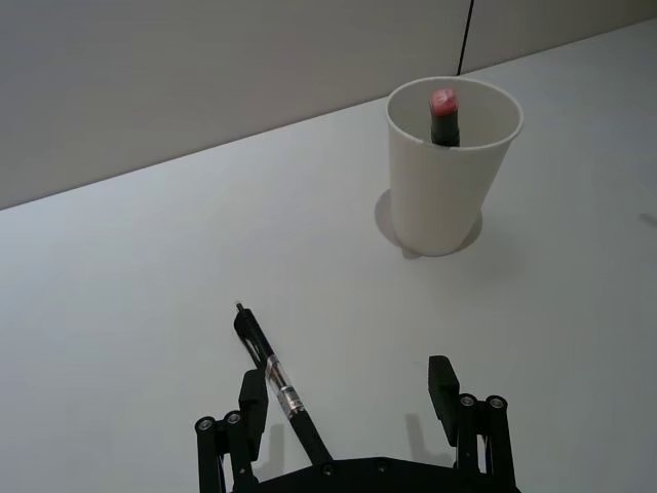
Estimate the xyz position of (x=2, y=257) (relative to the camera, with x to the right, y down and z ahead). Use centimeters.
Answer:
(-26.5, 1.4, 32.4)

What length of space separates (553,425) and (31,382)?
33.3cm

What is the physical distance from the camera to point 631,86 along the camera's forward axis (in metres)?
0.514

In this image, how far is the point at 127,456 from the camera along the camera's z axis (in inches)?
9.18

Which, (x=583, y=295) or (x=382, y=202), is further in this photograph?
(x=382, y=202)

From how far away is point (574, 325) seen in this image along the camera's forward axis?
0.294 meters

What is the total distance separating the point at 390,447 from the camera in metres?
0.240

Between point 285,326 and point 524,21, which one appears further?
point 524,21

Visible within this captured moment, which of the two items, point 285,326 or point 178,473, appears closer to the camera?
point 178,473

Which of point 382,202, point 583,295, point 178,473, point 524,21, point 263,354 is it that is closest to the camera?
point 178,473

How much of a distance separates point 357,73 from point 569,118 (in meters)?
0.251

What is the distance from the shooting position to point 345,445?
0.785 ft

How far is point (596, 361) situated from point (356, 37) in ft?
1.199

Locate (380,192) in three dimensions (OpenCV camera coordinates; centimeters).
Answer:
(4.7, -4.5, 38.1)

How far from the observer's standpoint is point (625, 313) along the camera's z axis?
30.2cm

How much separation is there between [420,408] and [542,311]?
123mm

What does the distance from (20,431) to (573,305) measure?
38.1 centimetres

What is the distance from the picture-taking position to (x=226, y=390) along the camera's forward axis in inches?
10.19

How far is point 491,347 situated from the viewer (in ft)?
0.922

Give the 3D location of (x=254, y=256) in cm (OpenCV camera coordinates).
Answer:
(-6.1, 1.3, 32.7)

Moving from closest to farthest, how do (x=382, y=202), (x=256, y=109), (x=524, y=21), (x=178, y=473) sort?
1. (x=178, y=473)
2. (x=382, y=202)
3. (x=256, y=109)
4. (x=524, y=21)

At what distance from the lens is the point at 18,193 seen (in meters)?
0.372

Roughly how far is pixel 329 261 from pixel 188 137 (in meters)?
0.209
